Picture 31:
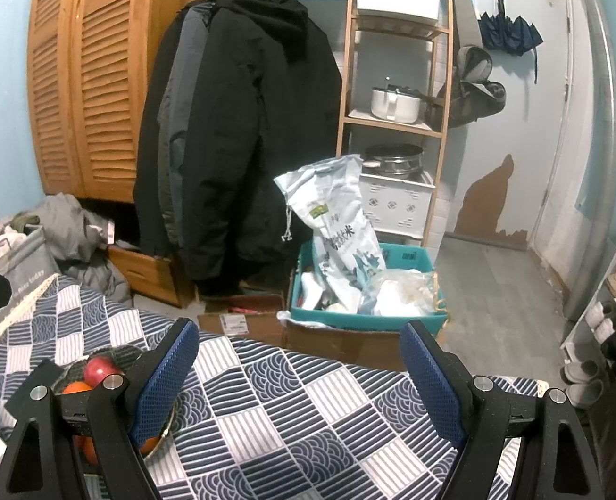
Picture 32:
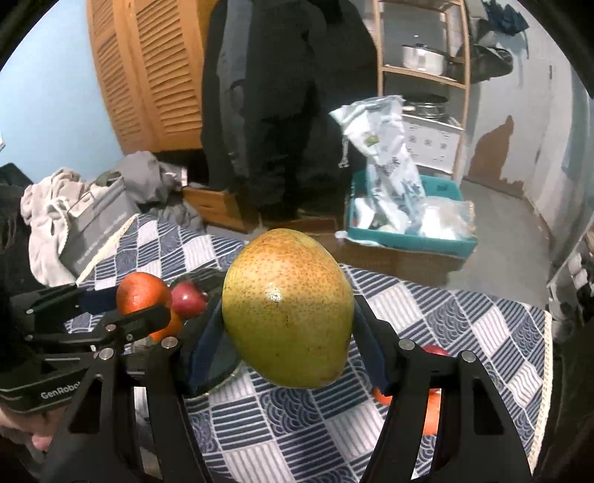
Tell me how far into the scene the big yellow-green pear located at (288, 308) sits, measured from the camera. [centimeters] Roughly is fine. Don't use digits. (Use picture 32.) eight centimetres
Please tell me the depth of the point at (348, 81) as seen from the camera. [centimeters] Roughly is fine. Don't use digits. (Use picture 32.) forty-nine centimetres
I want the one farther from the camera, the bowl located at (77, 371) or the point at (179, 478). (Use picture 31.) the bowl located at (77, 371)
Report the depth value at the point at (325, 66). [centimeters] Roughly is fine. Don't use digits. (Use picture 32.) forty-five centimetres
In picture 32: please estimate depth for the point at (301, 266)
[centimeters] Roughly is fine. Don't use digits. nine centimetres
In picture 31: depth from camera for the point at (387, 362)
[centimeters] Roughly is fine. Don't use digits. sixty-seven centimetres
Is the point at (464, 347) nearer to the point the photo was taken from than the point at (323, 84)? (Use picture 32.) yes
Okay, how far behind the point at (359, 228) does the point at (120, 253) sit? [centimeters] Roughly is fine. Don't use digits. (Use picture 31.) twenty-two centimetres
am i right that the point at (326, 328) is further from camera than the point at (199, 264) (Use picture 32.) no
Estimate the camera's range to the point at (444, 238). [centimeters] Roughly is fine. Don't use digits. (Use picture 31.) one hundred sixty-three centimetres
